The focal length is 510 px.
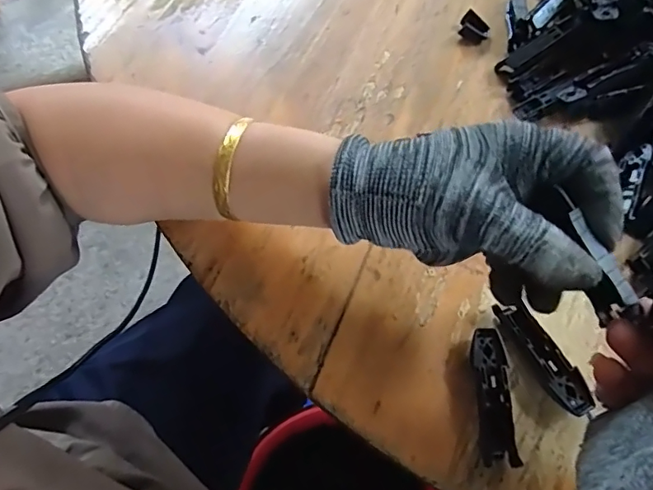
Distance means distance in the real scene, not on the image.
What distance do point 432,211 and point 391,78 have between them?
18.9 centimetres

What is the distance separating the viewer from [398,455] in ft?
0.856

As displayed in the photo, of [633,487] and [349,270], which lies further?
[349,270]

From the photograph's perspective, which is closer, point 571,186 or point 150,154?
point 571,186

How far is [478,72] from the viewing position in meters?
0.368

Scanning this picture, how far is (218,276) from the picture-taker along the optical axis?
0.299 m

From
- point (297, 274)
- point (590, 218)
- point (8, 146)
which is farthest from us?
point (297, 274)

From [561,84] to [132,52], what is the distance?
1.003ft

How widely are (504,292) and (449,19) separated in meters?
0.244

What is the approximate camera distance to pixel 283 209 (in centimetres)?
25.9

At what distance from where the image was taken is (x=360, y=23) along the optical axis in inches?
15.27

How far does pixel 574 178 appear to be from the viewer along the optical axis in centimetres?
21.3

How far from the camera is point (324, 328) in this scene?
0.285 m

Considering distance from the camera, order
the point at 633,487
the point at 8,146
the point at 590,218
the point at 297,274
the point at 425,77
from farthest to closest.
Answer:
the point at 425,77 > the point at 297,274 > the point at 8,146 > the point at 590,218 > the point at 633,487

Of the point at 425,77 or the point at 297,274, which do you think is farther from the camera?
the point at 425,77

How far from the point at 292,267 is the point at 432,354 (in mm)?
94

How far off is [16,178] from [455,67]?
0.291 meters

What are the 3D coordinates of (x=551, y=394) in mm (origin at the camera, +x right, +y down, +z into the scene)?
(120, 80, 269)

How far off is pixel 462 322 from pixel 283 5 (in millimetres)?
274

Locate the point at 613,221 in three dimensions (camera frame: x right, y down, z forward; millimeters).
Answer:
(119, -10, 210)

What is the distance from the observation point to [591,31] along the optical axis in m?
0.354

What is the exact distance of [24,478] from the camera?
0.862 ft

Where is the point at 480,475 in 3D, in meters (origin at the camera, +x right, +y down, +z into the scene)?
(0.078, 0.117, 0.257)
